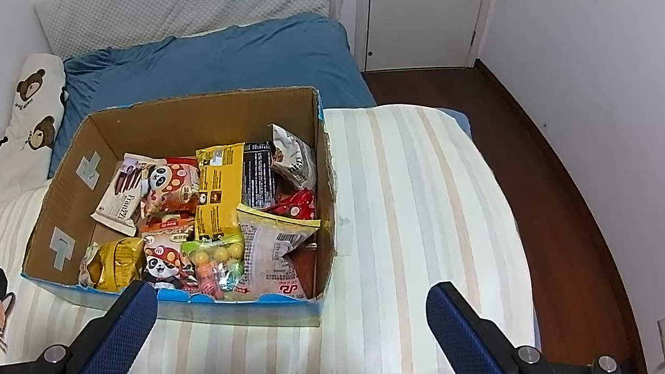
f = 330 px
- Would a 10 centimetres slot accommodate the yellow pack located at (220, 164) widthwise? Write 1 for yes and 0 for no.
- 1
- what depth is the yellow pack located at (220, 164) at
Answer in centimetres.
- around 39.5 centimetres
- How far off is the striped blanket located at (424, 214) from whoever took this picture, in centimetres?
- around 36.2 centimetres
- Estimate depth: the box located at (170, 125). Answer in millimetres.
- around 411 millimetres
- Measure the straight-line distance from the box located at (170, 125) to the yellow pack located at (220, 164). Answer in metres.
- around 0.093 metres
